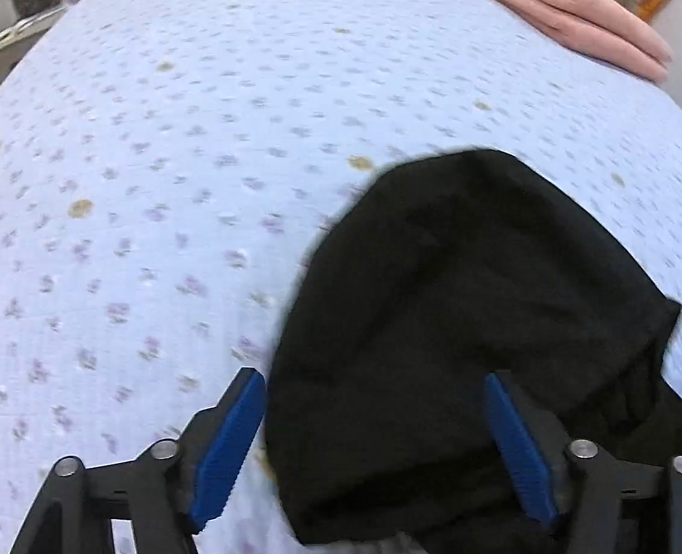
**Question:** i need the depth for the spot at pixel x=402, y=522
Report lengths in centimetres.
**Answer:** 13.9 centimetres or so.

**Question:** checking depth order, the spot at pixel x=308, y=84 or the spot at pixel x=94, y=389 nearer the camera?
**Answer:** The spot at pixel x=94, y=389, it seems.

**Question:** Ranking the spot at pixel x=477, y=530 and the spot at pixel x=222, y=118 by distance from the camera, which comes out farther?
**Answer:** the spot at pixel x=222, y=118

